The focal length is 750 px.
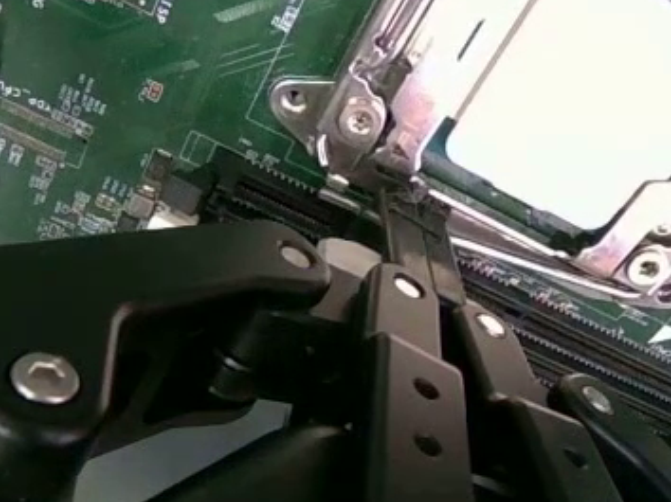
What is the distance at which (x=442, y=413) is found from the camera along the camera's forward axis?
0.089m

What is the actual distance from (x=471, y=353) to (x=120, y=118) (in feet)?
0.281

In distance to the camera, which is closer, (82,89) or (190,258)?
(190,258)

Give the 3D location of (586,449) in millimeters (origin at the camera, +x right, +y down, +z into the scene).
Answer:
(33, 26, 96)

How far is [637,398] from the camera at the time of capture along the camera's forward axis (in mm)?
182

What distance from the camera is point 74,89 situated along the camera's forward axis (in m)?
0.150

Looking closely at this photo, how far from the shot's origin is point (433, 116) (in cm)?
14.1

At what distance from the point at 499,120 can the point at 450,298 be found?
3.7 cm

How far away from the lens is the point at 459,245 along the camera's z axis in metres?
0.160

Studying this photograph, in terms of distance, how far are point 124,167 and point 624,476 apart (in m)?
0.112

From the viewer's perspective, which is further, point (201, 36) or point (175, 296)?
point (201, 36)

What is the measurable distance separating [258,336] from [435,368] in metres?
0.025

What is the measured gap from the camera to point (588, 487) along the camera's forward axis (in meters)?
0.087

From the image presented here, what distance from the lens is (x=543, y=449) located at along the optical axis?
0.091 meters

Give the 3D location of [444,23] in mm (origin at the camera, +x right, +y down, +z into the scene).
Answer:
(19, -40, 133)

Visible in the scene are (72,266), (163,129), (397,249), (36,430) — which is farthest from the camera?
(163,129)

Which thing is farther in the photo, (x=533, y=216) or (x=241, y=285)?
(x=533, y=216)

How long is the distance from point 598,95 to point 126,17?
0.088 metres

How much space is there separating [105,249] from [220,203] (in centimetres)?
5.6

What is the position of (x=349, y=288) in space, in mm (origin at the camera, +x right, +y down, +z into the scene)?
(2, 6, 120)

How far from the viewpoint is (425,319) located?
0.112 metres

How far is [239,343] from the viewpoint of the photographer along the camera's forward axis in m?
0.106

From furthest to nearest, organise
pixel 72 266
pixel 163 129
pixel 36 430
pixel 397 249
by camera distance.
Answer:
pixel 163 129, pixel 397 249, pixel 72 266, pixel 36 430
